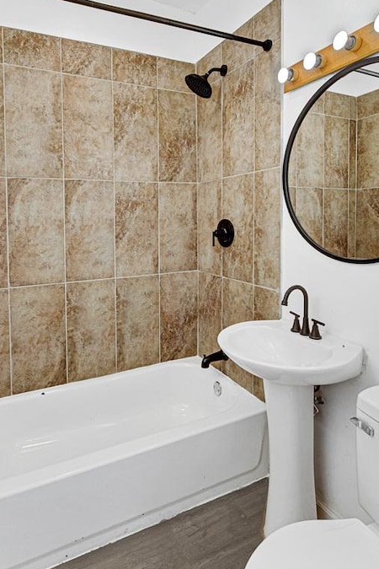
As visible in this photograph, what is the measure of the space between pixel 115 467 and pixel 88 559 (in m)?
0.39

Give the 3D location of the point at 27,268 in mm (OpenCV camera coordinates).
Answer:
(-932, -91, 2273)

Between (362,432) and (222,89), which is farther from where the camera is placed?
(222,89)

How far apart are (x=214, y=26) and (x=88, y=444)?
259cm

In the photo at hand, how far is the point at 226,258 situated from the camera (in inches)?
97.9

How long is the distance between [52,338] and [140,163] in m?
1.21

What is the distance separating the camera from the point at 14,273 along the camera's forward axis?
2.24m

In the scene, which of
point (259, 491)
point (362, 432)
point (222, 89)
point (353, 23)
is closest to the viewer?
point (362, 432)

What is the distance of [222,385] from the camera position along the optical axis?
7.95 feet

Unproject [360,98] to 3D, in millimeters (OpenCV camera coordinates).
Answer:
(658, -716, 1594)

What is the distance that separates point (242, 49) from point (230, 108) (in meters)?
0.30

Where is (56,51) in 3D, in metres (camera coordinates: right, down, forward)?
(-0.74, -1.30, 2.24)

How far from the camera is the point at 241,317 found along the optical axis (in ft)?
7.79

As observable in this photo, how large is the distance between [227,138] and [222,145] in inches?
2.5

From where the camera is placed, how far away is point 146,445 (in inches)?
68.6

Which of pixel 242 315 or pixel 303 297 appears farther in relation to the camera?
pixel 242 315

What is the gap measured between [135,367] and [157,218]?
3.28ft

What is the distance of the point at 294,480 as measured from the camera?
1680mm

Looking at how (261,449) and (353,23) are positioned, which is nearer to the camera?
(353,23)

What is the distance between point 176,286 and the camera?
2.76 m

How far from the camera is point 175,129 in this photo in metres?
2.65

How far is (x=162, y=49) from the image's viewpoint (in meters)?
2.58

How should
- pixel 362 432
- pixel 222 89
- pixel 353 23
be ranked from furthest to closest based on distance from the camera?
pixel 222 89 > pixel 353 23 > pixel 362 432
